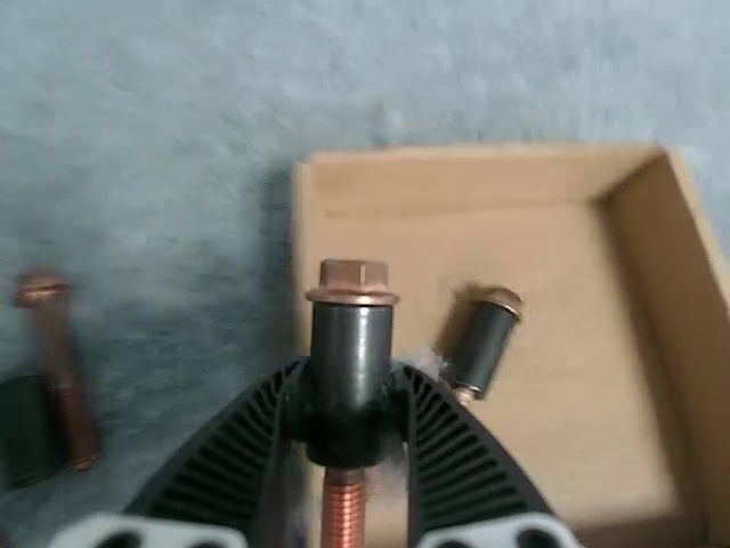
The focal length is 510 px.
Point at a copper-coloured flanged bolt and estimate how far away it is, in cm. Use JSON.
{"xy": [348, 282], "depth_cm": 11.5}
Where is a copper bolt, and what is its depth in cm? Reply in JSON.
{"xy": [43, 291], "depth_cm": 19.2}
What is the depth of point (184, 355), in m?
0.202
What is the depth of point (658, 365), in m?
0.222
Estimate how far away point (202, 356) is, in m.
0.203
